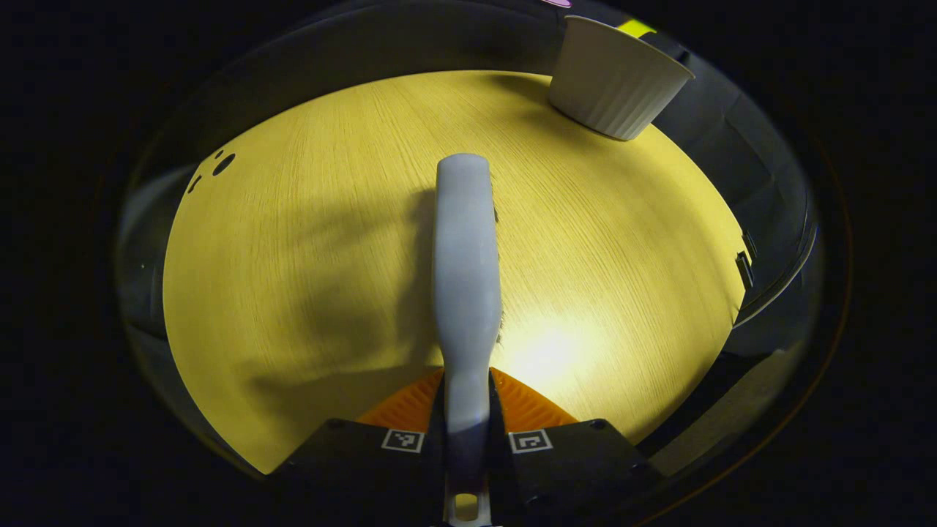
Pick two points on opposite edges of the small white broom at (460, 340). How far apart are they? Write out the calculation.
Real size ≈ 2.8 cm
Edge pixels: (440, 341), (496, 339)
Size in pixels = √((496 - 440)² + (341 - 339)²) = 56 px
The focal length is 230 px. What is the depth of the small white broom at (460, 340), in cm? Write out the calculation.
Depth = focal length × real size / size in pixels = 230 × 2.8 / 56 = 11.5 cm
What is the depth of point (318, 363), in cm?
12.8
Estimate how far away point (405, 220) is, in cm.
16.9
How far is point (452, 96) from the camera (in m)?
0.242
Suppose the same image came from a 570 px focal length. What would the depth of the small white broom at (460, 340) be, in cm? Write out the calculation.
Depth = focal length × real size / size in pixels = 570 × 2.8 / 56 = 28.5 cm
